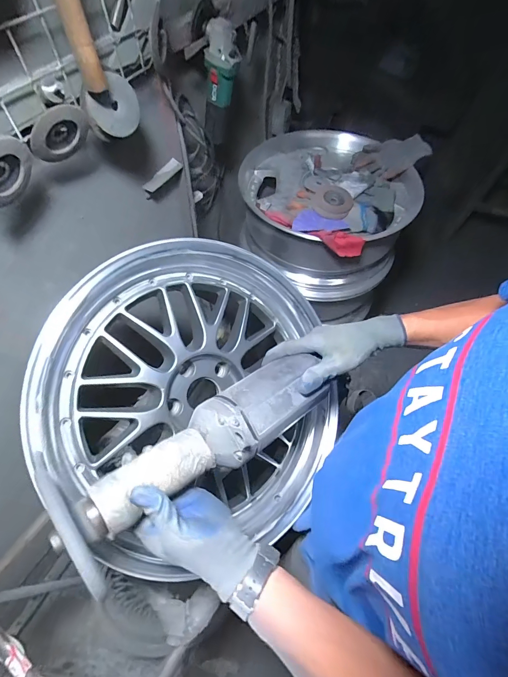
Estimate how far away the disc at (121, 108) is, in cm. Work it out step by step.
Edge pixels: (111, 71), (111, 138)
True span ≈ 11.3 cm
Apparent span = 138 − 71 = 67 px
Focal length ≈ 330 px
Distance = focal length × true span ÷ apparent span = 330 × 11.3 ÷ 67 = 55.7 cm
